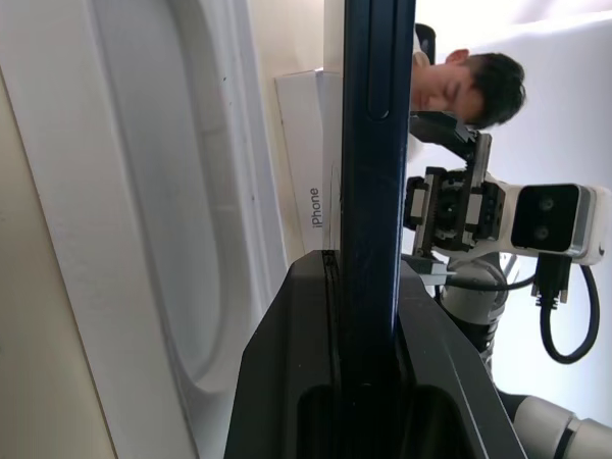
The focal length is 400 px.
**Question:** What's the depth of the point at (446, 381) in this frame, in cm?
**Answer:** Around 5.8 cm

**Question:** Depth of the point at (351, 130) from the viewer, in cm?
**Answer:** Around 6.1 cm

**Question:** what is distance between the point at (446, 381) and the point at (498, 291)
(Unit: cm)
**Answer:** Around 33.3 cm

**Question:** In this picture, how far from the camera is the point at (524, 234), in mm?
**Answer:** Around 241 mm

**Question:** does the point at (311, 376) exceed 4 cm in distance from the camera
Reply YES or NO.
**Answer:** YES

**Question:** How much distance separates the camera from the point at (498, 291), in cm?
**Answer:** Around 35.3 cm

